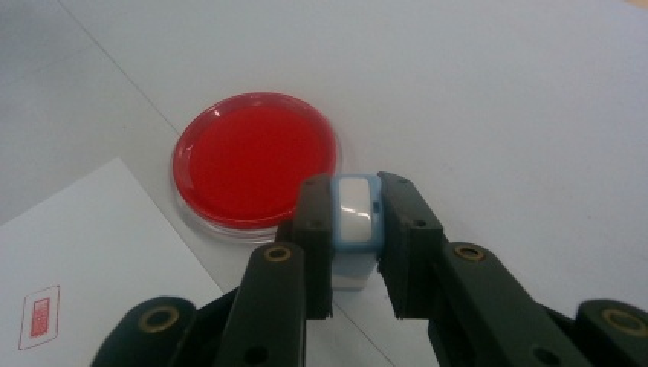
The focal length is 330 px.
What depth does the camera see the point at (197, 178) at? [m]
0.150

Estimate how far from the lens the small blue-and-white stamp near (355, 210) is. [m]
0.090

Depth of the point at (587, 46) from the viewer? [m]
0.215

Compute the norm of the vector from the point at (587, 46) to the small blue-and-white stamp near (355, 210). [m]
0.227

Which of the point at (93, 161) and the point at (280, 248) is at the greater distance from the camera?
point at (93, 161)

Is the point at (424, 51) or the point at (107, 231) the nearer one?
point at (107, 231)

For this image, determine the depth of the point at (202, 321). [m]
0.061

